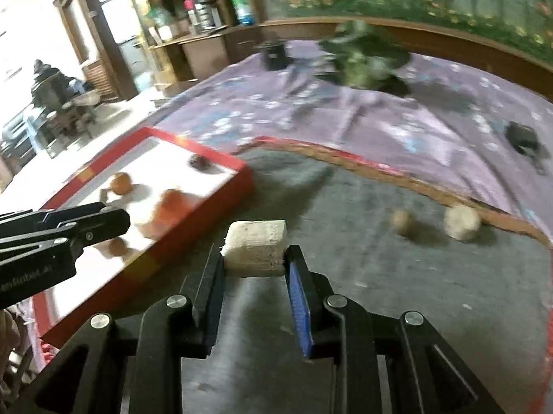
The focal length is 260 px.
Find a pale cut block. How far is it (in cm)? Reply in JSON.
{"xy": [254, 248], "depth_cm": 10.8}
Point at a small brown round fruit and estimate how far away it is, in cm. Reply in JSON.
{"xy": [402, 218], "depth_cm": 17.4}
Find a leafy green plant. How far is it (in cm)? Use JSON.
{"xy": [363, 58], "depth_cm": 33.2}
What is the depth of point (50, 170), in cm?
242.6
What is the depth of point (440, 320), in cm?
12.5
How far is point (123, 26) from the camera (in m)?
3.307
